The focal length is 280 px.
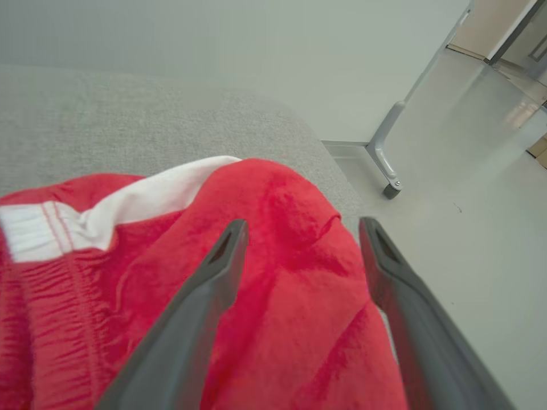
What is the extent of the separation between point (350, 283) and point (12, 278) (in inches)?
5.22

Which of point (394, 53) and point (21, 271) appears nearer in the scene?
point (21, 271)

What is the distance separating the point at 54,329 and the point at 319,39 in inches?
26.21

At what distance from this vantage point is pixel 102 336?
9.8 centimetres

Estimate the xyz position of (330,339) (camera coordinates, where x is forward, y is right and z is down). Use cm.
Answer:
(11.2, 2.3, 5.4)

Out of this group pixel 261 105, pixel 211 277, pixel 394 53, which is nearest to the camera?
pixel 211 277

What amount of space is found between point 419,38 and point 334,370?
81.6 centimetres

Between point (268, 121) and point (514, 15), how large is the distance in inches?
143.73

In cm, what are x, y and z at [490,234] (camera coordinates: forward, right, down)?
(100.8, 83.2, 11.5)

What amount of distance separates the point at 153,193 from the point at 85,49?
50.8 cm

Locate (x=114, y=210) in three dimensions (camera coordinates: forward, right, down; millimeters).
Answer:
(121, -66, 3)

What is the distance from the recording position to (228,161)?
154 millimetres

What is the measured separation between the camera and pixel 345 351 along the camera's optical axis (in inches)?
4.39

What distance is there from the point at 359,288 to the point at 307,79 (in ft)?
2.096

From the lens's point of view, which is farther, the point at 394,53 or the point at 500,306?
the point at 500,306

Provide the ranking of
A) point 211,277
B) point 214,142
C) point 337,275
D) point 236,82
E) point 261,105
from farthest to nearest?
1. point 236,82
2. point 261,105
3. point 214,142
4. point 337,275
5. point 211,277

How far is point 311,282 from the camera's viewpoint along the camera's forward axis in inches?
5.12

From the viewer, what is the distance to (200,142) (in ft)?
0.811

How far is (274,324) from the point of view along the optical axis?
11.4cm

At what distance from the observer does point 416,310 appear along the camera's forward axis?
70 mm

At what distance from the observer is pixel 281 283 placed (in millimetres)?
131

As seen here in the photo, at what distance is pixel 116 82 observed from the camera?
0.269 m

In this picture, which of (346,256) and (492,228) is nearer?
(346,256)
